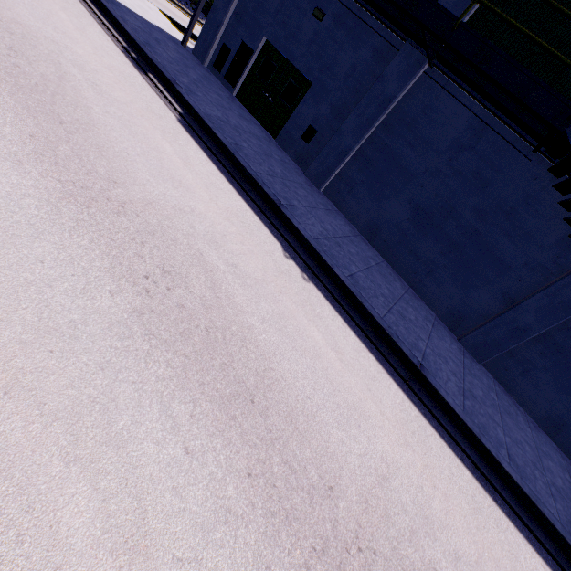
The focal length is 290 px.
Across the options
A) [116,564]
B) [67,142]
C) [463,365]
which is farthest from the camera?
[463,365]

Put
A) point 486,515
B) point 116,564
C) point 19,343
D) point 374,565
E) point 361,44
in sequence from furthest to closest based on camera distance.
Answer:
1. point 361,44
2. point 486,515
3. point 374,565
4. point 19,343
5. point 116,564

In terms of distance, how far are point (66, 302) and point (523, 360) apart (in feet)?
37.1

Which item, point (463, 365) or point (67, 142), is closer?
point (67, 142)

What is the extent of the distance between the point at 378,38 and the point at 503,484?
1238 centimetres

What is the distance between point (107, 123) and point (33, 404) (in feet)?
16.8

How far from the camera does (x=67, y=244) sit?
3161mm

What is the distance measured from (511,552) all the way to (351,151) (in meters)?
10.5

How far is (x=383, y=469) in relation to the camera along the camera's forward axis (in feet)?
13.1

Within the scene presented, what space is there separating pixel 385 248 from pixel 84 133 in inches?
352

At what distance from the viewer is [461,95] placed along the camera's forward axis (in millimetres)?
8555

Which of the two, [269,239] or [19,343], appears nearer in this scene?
[19,343]

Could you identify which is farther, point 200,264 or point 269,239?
point 269,239

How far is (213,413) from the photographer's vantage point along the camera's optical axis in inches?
117

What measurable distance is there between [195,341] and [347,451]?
2.40m

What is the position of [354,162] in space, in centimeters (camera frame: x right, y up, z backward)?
(246, 439, -1041)

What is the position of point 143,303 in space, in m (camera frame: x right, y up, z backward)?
(-1.60, -0.20, -3.29)

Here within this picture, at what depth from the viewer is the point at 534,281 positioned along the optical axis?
8.44m

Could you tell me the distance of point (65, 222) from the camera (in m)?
3.33

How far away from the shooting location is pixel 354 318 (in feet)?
20.7

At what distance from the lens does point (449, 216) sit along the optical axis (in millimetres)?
9221

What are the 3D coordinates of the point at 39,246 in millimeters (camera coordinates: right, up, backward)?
(-2503, 401, -2951)

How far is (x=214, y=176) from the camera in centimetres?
665
